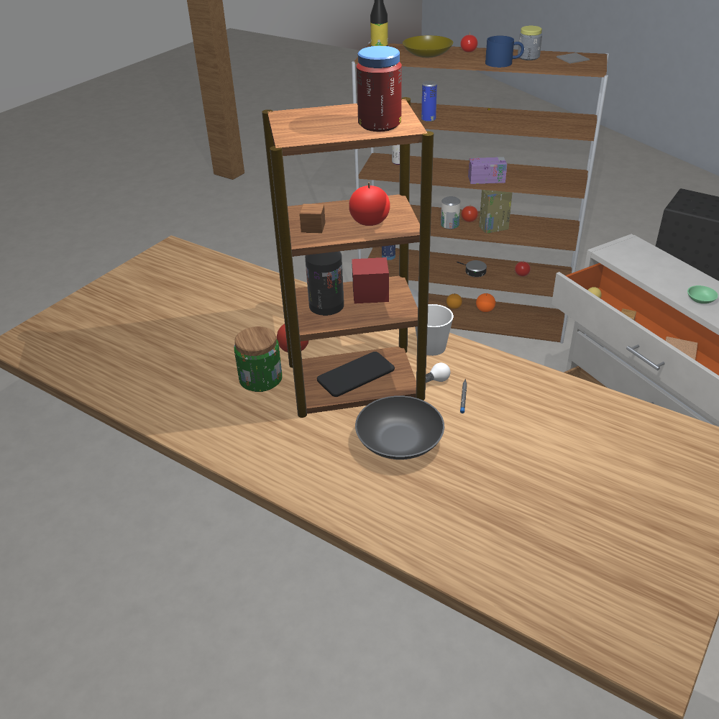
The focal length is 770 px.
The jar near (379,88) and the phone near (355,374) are 0.6 meters apart.
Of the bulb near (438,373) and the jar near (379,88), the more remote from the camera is the bulb.
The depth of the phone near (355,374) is 1.5 meters.
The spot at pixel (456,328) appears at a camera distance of 3.3 meters.
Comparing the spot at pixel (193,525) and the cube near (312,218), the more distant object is the spot at pixel (193,525).
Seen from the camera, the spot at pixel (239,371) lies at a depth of 1.5 meters.
